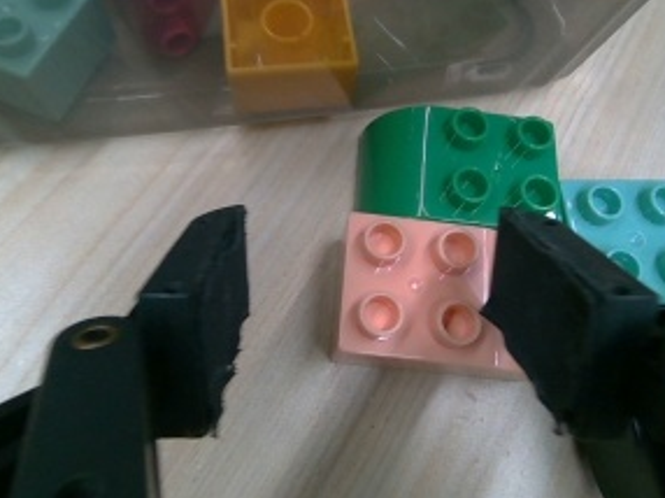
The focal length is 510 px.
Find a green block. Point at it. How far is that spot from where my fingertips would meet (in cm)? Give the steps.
Where the fingertips would meet: pixel (370, 254), depth ≈ 11.4 cm
Green block: pixel (456, 164), depth ≈ 12.5 cm
Forward = object depth − fingertip depth = 12.5 − 11.4 = 1.1 cm
Right of the fingertips ≈ 2.2 cm
Down from the fingertips ≈ -2.2 cm
Total distance = √(forward² + right² + down²) = √(1.1² + 2.2² + (-2.2)²) = 3.3 cm
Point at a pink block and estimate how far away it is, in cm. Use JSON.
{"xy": [419, 261], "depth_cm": 11.3}
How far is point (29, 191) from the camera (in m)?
0.132
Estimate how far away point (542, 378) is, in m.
0.076
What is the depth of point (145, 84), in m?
0.117
